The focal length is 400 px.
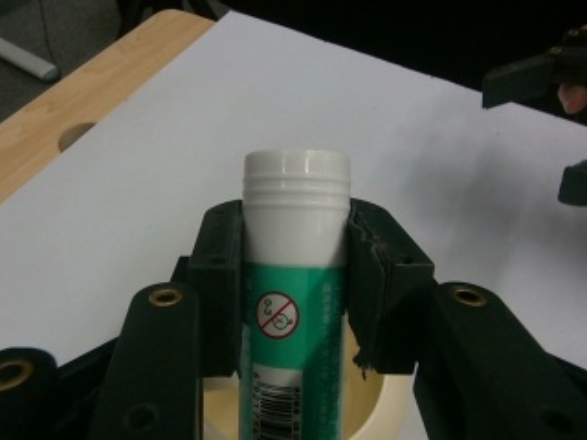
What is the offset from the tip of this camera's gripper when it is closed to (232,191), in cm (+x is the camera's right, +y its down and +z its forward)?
(-4.9, -3.1, 20.7)

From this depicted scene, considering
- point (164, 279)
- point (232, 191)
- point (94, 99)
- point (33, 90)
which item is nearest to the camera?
point (164, 279)

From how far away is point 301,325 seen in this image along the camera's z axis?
8.8 cm

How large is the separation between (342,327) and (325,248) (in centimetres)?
1.9

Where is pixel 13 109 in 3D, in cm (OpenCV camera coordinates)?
(-91.6, -36.5, 121.6)

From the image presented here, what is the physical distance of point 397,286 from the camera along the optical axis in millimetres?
77

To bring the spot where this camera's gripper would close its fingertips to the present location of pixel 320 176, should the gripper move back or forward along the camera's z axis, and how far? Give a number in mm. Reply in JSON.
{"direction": "back", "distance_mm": 24}

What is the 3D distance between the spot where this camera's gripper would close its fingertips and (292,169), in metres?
0.031

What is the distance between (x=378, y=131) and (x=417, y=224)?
4.24 inches

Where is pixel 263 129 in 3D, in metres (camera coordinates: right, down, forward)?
(-0.029, -0.084, 0.368)

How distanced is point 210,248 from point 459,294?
4.8 centimetres

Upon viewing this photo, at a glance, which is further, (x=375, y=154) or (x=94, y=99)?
(x=94, y=99)

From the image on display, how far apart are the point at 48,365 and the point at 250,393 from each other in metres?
0.046

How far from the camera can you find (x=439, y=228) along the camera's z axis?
0.327 meters

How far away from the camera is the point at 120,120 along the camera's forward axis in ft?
1.161

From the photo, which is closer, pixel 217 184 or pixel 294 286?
pixel 294 286

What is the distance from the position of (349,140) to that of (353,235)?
0.295 m

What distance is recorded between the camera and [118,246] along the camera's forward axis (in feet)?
0.910

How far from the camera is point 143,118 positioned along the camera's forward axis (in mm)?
358

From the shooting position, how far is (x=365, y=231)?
0.090 meters

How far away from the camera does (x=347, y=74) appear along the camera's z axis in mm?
434

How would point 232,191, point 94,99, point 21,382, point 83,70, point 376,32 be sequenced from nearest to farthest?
point 21,382 < point 232,191 < point 94,99 < point 83,70 < point 376,32

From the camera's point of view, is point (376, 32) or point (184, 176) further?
point (376, 32)

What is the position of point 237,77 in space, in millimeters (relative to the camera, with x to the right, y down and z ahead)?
(-59, -147, 409)

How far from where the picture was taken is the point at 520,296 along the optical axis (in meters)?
0.300

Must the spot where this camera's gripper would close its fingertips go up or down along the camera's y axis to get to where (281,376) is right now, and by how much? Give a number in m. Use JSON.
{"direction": "down", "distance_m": 0.027}

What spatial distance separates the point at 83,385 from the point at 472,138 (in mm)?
405
